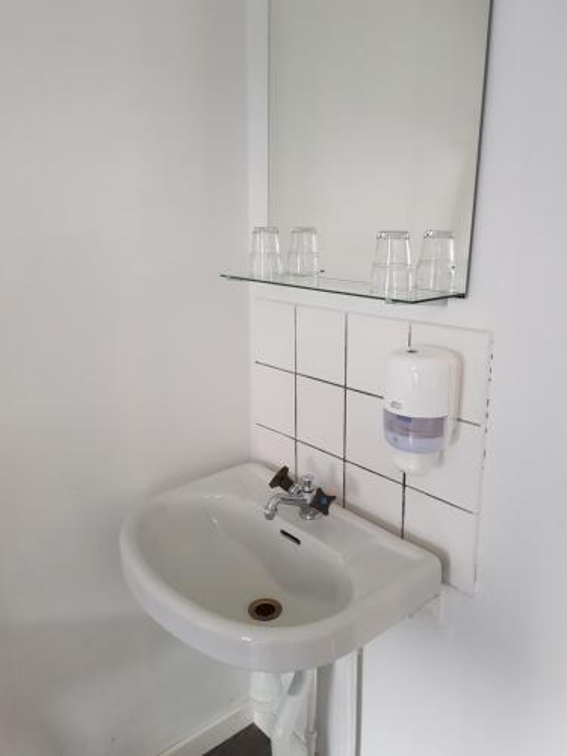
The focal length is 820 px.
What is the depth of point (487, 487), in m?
1.303
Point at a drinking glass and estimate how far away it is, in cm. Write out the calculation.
Pixel: (392, 265)
Opposite edges: (390, 298), (393, 232)
Span in pixels = sqrt((393 - 390)**2 + (298 - 232)**2) = 66 px
Physical span ~ 10.9 cm
Depth = focal length * physical span / span in pixels = 820 * 10.9 / 66 = 135.4 cm
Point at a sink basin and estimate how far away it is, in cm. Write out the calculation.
Pixel: (269, 575)
Opposite edges: (121, 548), (433, 596)
Span in pixels = sqrt((433 - 121)**2 + (596 - 548)**2) = 316 px
Physical span ~ 56.1 cm
Depth = focal length * physical span / span in pixels = 820 * 56.1 / 316 = 145.6 cm
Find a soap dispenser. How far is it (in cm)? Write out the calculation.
Pixel: (421, 405)
Opposite edges: (413, 474), (427, 347)
Span in pixels = sqrt((427 - 413)**2 + (474 - 347)**2) = 128 px
Physical span ~ 20.1 cm
Depth = focal length * physical span / span in pixels = 820 * 20.1 / 128 = 128.8 cm
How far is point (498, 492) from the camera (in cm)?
128.9
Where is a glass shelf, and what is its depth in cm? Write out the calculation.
Pixel: (345, 289)
Opposite edges: (221, 274), (460, 298)
Span in pixels = sqrt((460 - 221)**2 + (298 - 274)**2) = 240 px
Physical span ~ 42.0 cm
Depth = focal length * physical span / span in pixels = 820 * 42.0 / 240 = 143.5 cm
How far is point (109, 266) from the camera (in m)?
1.480
